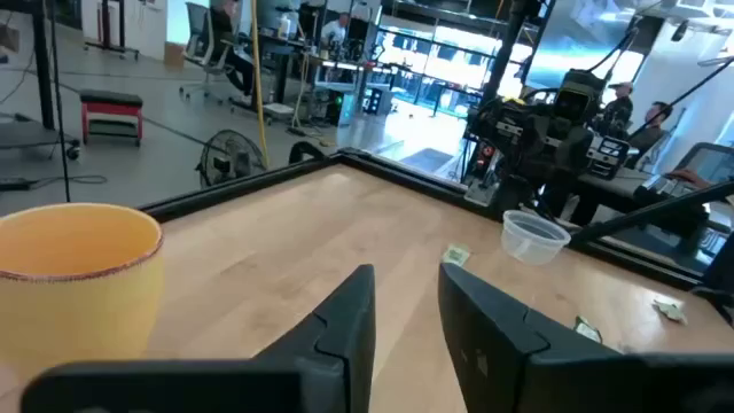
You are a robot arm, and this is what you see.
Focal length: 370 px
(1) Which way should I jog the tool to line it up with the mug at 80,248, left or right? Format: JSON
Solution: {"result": "left"}
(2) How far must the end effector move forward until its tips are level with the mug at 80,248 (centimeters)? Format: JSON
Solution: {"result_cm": 11.8}
